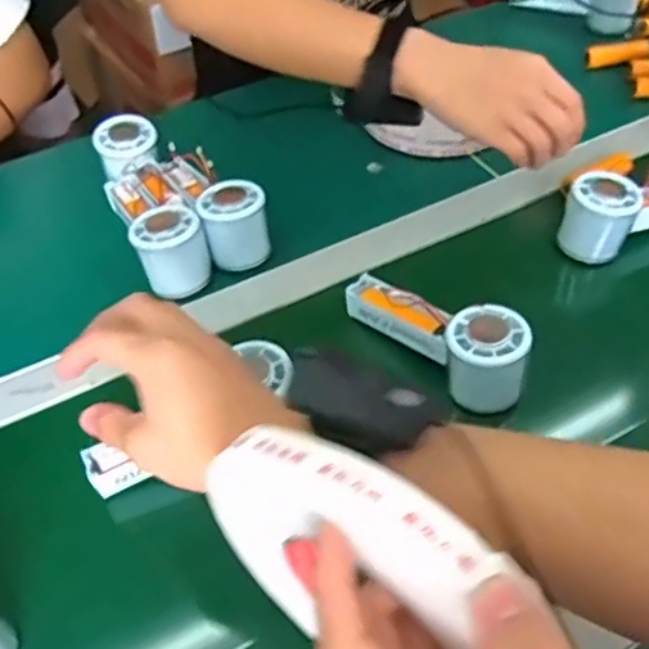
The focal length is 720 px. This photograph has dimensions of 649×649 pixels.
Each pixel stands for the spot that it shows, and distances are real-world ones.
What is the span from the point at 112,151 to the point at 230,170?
0.110 metres

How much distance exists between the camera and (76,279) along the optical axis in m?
0.821

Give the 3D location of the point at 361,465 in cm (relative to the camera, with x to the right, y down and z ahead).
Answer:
(1.2, 4.7, 23.8)

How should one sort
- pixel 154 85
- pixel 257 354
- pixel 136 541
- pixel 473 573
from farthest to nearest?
pixel 154 85, pixel 136 541, pixel 257 354, pixel 473 573

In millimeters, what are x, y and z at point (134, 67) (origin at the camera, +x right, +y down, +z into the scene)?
(-334, -451, 1290)

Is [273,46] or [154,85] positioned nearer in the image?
[273,46]

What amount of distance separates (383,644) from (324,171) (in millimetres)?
552

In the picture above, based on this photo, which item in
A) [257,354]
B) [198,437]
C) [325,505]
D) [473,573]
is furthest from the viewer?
[257,354]

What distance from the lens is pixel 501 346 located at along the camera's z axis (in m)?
0.497

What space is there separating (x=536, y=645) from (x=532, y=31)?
2.894 ft

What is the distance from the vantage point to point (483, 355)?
1.609ft

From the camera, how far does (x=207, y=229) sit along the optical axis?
1.982 ft

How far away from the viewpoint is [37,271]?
2.604 ft

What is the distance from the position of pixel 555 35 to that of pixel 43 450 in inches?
30.06

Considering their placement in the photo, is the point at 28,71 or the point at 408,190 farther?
the point at 28,71

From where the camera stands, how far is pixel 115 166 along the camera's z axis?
671 mm

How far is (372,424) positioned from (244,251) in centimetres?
33.0

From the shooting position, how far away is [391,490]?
230 mm

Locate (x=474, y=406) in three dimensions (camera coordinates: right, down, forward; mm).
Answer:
(109, 60, 523)

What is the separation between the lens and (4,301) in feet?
2.468

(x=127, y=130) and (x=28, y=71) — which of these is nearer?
(x=127, y=130)

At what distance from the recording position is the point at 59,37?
5.167 feet

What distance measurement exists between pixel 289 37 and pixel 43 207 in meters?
0.364
